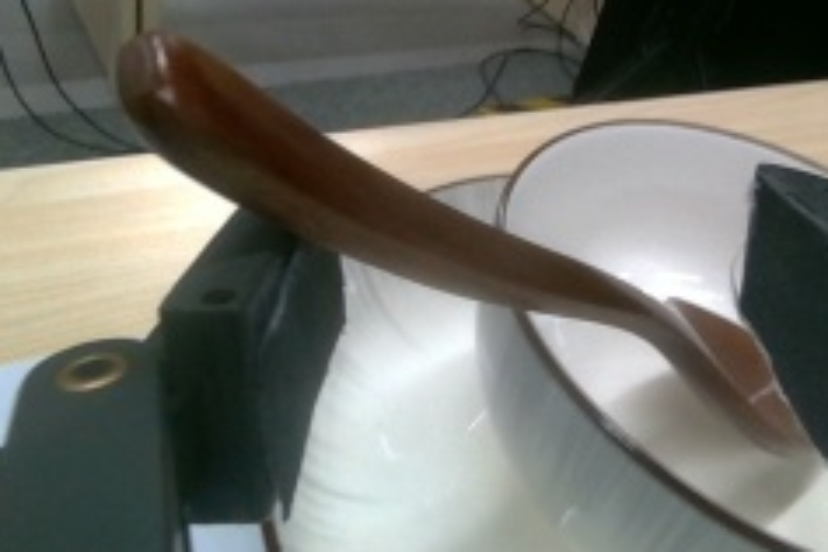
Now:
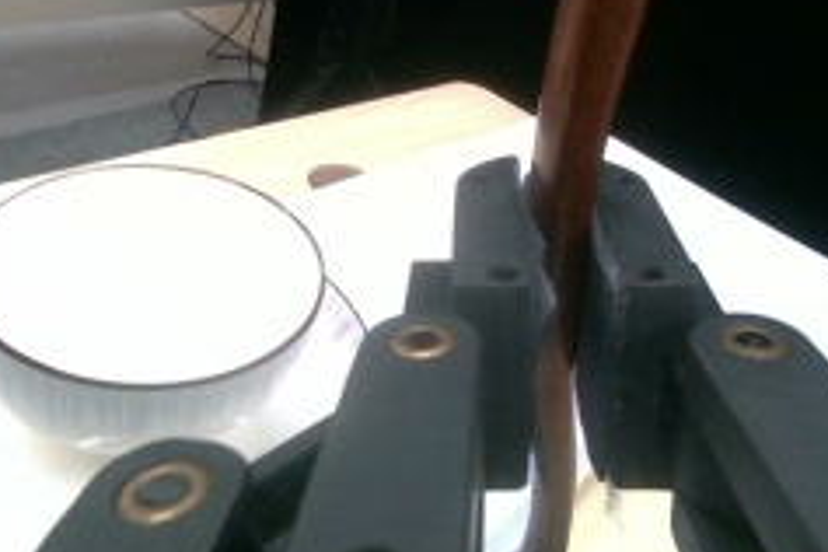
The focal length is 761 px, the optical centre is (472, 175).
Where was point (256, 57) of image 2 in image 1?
[566, 30]
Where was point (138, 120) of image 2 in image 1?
[449, 79]
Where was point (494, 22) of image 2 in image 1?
out of view
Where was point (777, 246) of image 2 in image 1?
out of view
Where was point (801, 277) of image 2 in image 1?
out of view
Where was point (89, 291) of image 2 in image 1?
hidden
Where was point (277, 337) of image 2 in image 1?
out of view
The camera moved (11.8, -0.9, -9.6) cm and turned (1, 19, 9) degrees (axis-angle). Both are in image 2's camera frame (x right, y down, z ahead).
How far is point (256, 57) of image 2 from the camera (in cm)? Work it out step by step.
In image 1: (566, 30)
Lens distortion: small
With the camera's turn undone = (566, 30) rotated by (-1, -19, -9) degrees = (288, 48)
Shift in x = 288 - 256 = 32 px
Pixels from centre = 288 - 472 = -184 px
Depth = (focal length · move right - pixels from centre · move ahead) / shift = (761 · 11.8 - (-184) · (-9.6)) / 32 = (8979.8 - 1766.4) / 32 = 7213.4 / 32 = 225.4 cm
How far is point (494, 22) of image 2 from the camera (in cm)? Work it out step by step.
In image 1: out of view, so can't triangulate
Depth ≈ 153.0 cm
